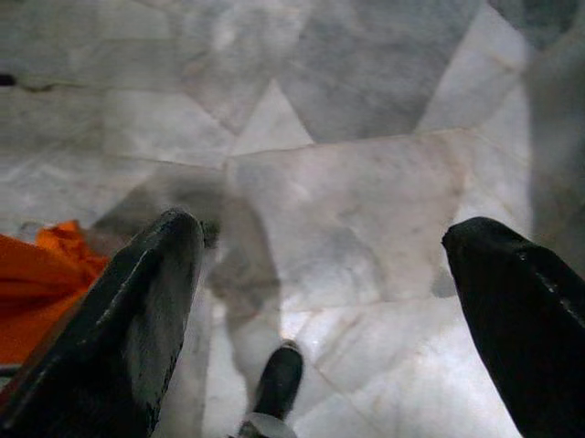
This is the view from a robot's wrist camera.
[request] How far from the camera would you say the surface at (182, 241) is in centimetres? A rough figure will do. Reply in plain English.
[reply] Relative to the camera, the surface at (182, 241) sits at a depth of 9cm.
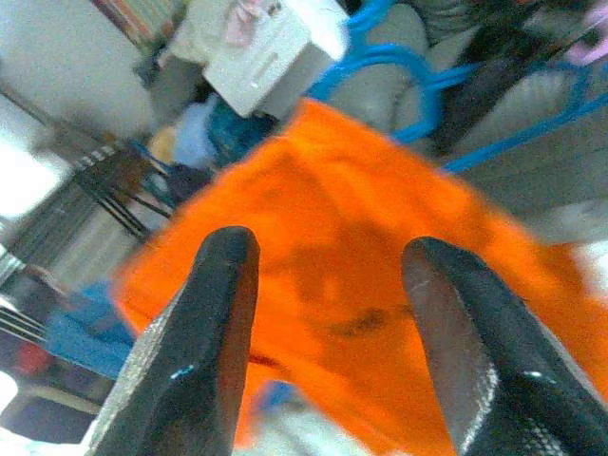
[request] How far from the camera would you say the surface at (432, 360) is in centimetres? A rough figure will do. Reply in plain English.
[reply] Relative to the camera, the surface at (432, 360) sits at a depth of 8cm.
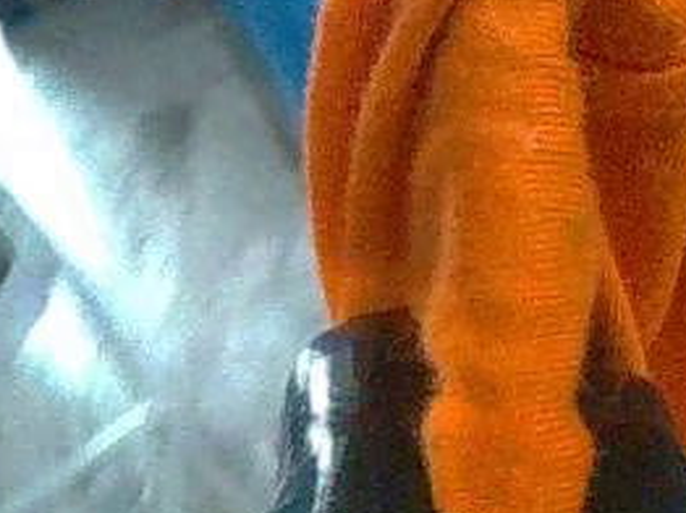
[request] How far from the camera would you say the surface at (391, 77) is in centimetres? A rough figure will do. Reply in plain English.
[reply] Relative to the camera, the surface at (391, 77) sits at a depth of 8cm.
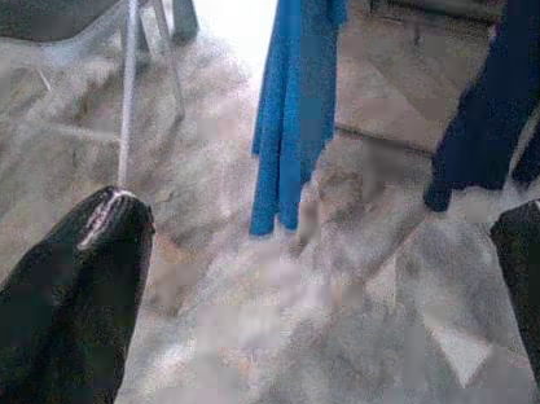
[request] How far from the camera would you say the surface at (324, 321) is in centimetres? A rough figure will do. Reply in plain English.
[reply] Relative to the camera, the surface at (324, 321) sits at a depth of 95cm.
